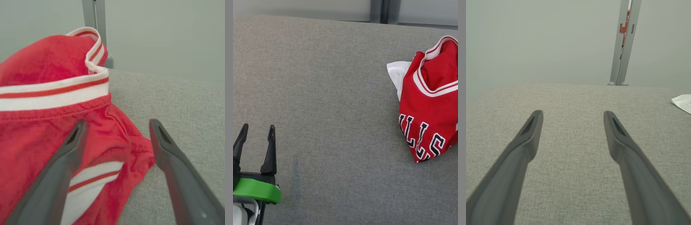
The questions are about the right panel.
viewer distance to the point at (531, 132) (m) = 0.084
the point at (587, 18) depth from viewpoint (m) = 0.608
which farther the point at (683, 156) or the point at (479, 19) = point at (479, 19)
the point at (475, 31) depth estimate (m) = 0.610
3D distance between the point at (605, 41) and the point at (531, 132) (m) = 0.673
distance from the point at (587, 18) to the point at (683, 156) (m) = 0.594
depth at the point at (605, 41) (m) = 0.659
the point at (529, 70) depth value (m) = 0.722
